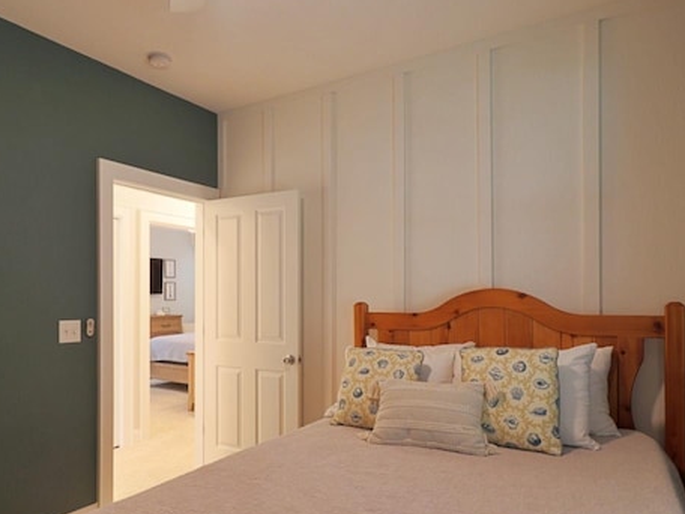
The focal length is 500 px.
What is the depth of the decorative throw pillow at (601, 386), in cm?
217.8
